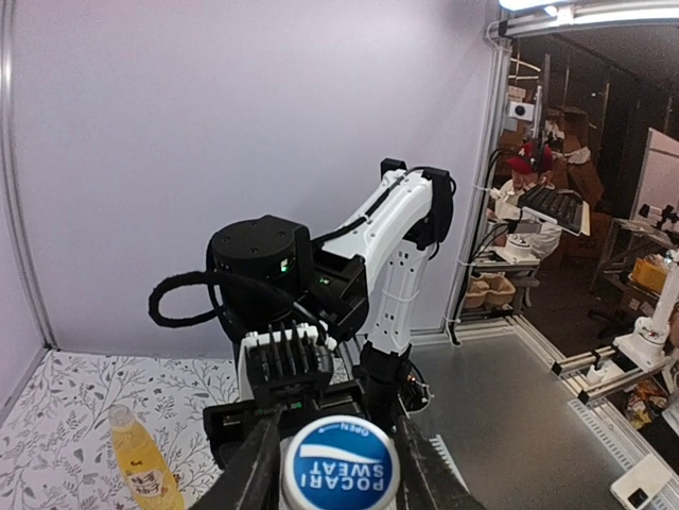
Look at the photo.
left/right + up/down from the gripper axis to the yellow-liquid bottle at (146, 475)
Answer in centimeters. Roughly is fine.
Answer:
22 left; 30 down
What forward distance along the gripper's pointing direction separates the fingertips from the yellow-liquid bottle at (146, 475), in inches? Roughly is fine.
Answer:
5
